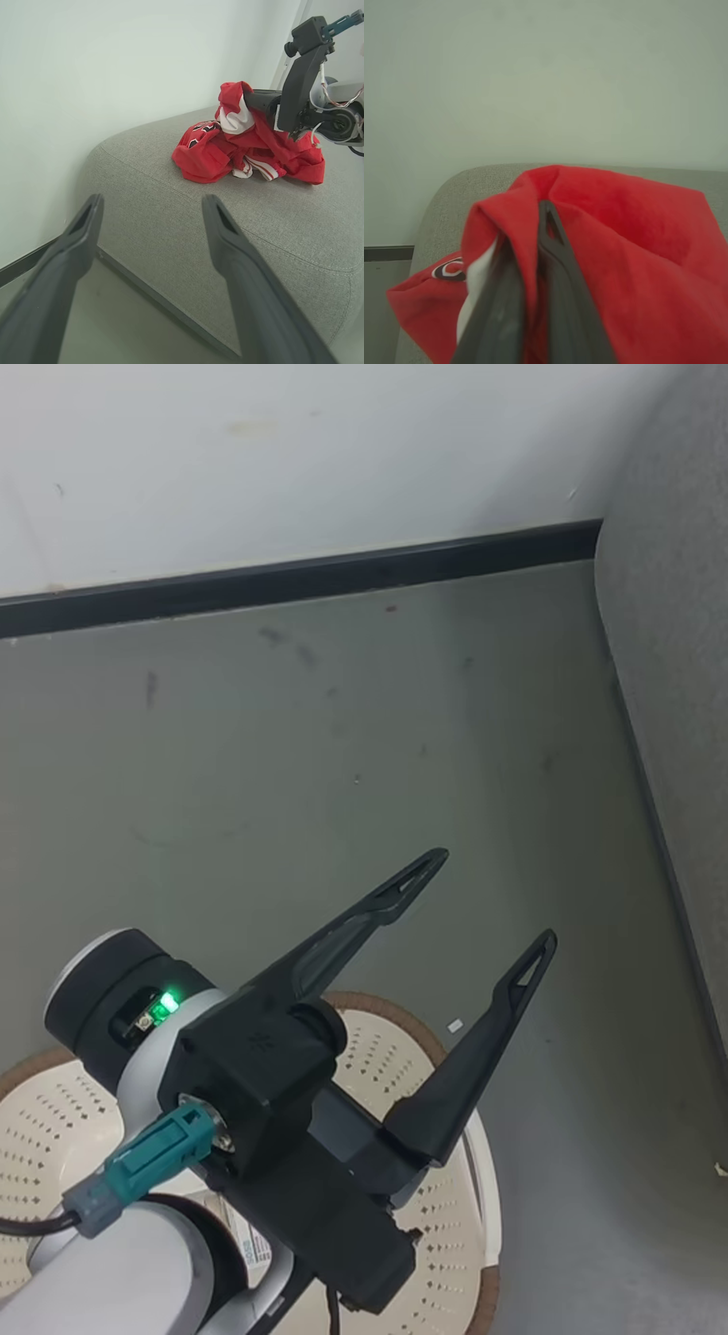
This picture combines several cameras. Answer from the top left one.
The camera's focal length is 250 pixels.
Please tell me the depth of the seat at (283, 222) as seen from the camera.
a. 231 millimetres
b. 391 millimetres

b.

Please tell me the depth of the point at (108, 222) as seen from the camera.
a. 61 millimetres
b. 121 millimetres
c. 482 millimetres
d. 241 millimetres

c.

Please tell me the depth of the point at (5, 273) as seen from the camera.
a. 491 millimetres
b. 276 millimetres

a.

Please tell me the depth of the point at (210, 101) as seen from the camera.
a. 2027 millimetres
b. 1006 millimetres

b.

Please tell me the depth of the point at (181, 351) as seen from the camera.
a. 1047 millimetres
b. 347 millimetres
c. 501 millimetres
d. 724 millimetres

c.

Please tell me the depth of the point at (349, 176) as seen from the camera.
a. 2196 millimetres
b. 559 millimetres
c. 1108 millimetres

b.

